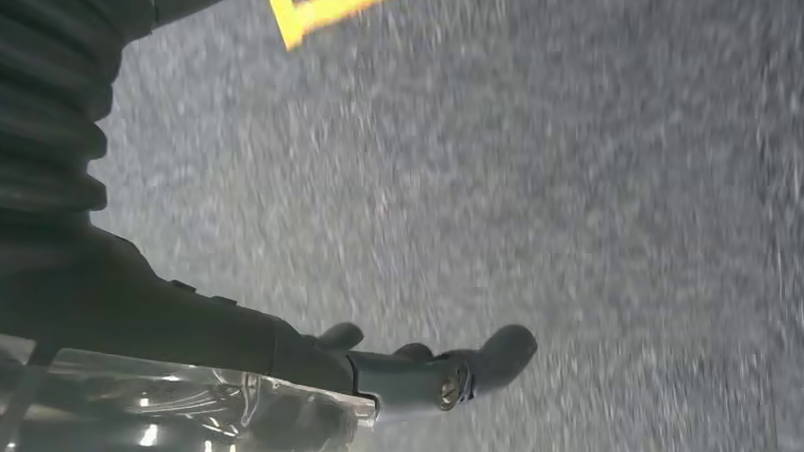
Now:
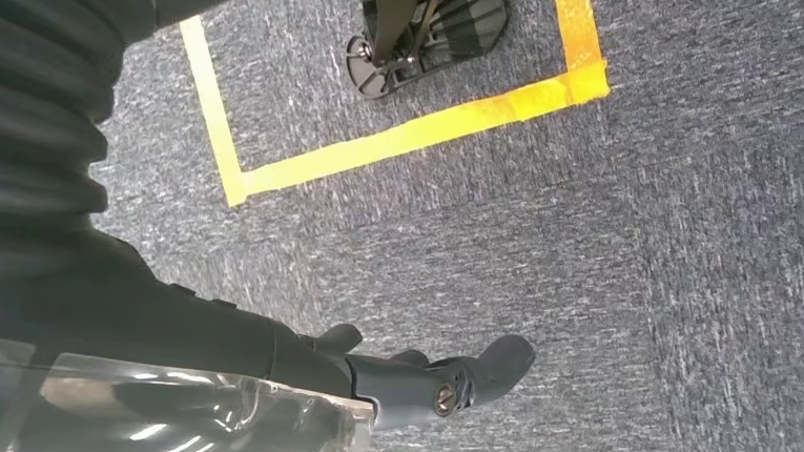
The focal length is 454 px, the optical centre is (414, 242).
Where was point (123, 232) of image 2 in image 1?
[133, 120]
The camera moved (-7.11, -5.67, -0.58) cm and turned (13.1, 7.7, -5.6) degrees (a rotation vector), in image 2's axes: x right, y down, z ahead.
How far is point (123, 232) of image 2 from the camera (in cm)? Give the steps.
Match in image 1: (133, 120)
Lens distortion: small
With the camera's turn undone = (133, 120) rotated by (-13.1, -7.7, 5.6) degrees = (65, 189)
Parallax in x = 65 − 123 = -58 px
Pixels from centre = 65 − 414 = -349 px
Depth = (focal length × move right − pixels from centre × move ahead) / parallax = (454 × (-7.11) − (-349) × (-0.58)) / (-58) = (-3227.94 − 202.42) / (-58) = -3430.36 / (-58) = 59.1 cm
